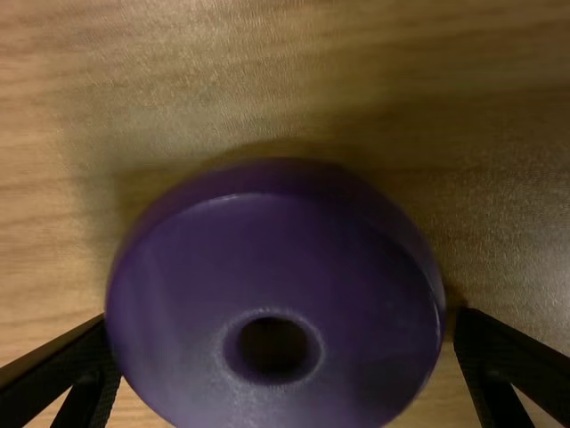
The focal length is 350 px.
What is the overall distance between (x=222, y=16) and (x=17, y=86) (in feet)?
0.148

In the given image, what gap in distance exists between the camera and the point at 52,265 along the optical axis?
0.089 meters

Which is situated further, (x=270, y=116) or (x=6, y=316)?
(x=6, y=316)

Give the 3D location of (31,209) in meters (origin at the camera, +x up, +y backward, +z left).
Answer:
(0.001, -0.083, 0.061)

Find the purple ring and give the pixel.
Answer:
(196, 259)

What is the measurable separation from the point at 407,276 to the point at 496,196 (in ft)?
0.101

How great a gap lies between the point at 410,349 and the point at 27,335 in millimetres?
104

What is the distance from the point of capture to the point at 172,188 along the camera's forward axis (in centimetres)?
7.3

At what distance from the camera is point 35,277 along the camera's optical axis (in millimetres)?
91

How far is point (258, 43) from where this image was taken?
0.067m

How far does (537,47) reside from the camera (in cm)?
6.6

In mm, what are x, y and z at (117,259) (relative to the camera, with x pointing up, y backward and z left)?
(-10, -73, 36)

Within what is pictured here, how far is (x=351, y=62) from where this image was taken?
6.8cm

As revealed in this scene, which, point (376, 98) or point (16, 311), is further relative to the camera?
point (16, 311)

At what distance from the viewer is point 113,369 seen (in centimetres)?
7.6

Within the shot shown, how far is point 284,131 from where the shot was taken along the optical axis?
2.90 inches
